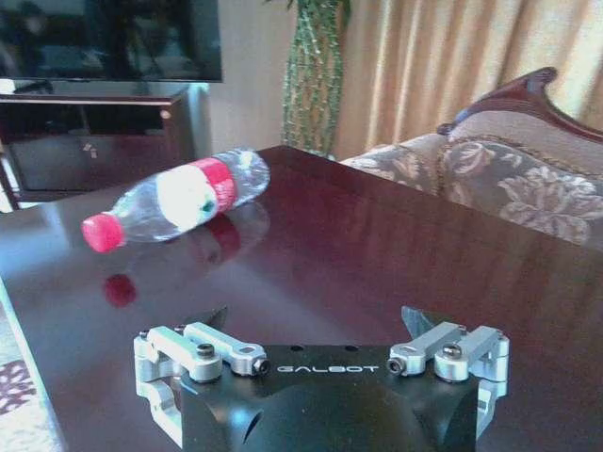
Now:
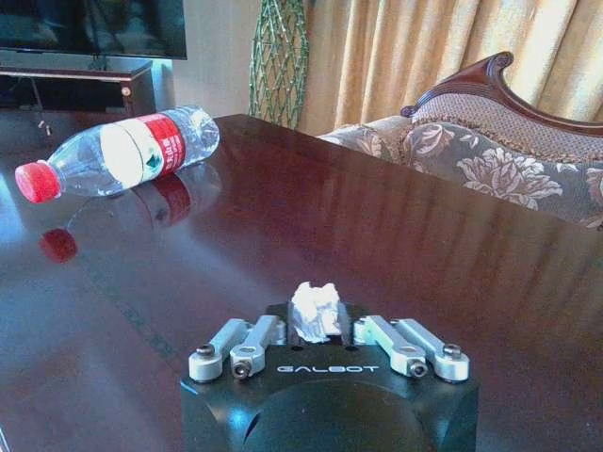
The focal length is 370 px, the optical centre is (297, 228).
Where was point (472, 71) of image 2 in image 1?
[512, 87]
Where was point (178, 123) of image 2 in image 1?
[230, 166]
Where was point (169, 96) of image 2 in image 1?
[204, 117]
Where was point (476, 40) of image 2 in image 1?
[515, 54]
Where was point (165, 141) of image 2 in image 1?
[219, 186]
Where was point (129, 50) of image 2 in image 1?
[168, 74]
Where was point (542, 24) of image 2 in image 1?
[588, 36]
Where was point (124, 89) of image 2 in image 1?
[164, 113]
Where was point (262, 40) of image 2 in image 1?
[296, 62]
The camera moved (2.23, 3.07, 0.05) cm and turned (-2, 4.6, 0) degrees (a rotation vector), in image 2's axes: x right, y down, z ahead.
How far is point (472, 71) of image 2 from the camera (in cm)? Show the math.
In image 1: (512, 87)
Lens distortion: small
Corrected for the turn = (512, 87) rotated by (2, -4.6, 0) degrees = (477, 78)
Parallax in y = 78 − 71 = 7 px, too small to triangulate
Estimated depth ≈ 141.9 cm
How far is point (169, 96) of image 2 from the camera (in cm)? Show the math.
In image 1: (204, 117)
Lens distortion: small
Corrected for the turn = (204, 117) rotated by (2, -4.6, 0) degrees = (170, 100)
Parallax in y = 100 − 96 = 4 px, too small to triangulate
Estimated depth ≈ 237.5 cm
